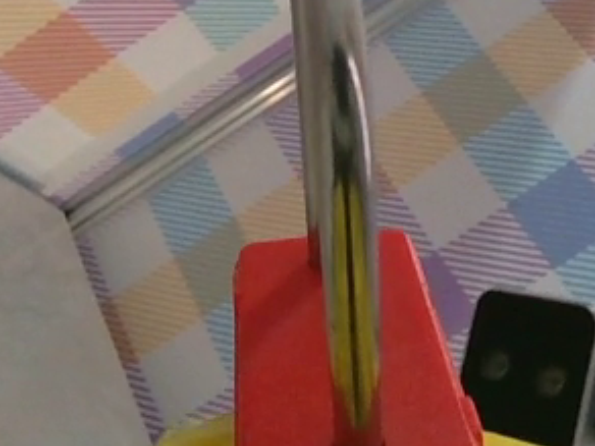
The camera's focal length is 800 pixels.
The steel shackle located at (333, 129) lies at a distance from pixel (255, 80) of about 933 mm.
Judging by eye, the steel shackle located at (333, 129) is 61 mm from the camera.
The distance of pixel (316, 19) from pixel (545, 178) is about 822 mm.
Relative to pixel (13, 432), pixel (66, 322) is further back by 181 mm.
